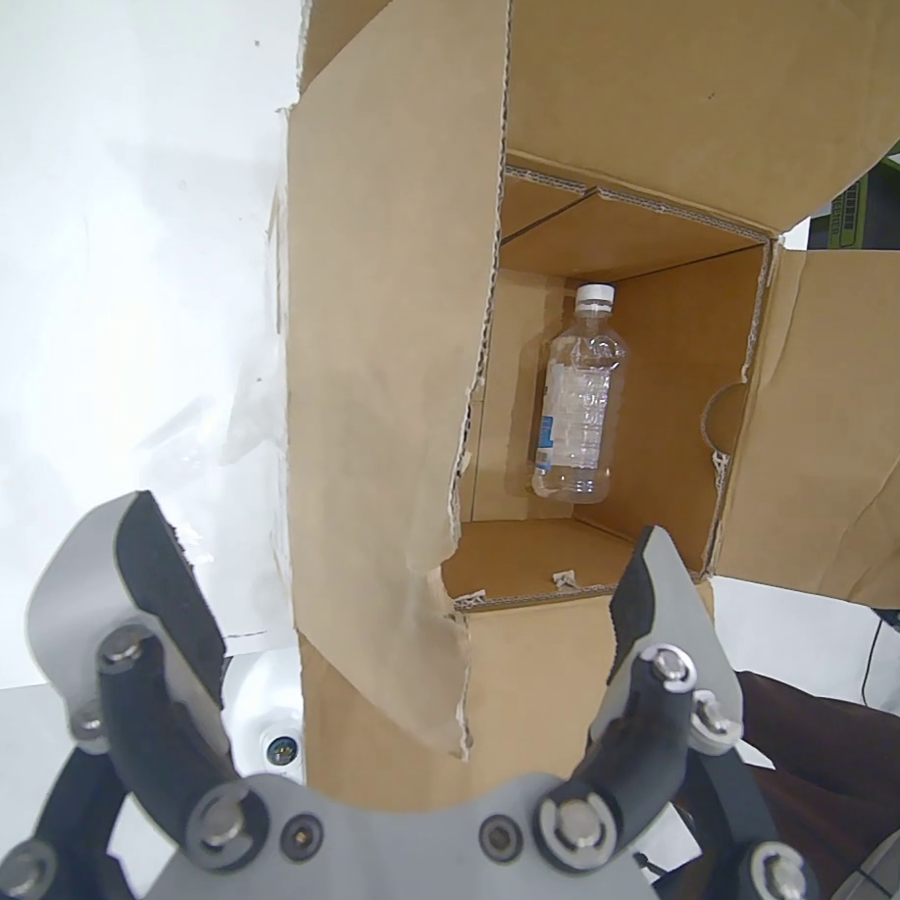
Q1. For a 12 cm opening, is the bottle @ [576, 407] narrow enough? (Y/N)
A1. Y.

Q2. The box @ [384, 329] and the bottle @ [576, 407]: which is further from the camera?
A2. bottle

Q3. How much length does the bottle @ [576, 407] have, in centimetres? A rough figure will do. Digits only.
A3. 19

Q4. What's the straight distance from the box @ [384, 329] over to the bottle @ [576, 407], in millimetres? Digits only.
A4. 292

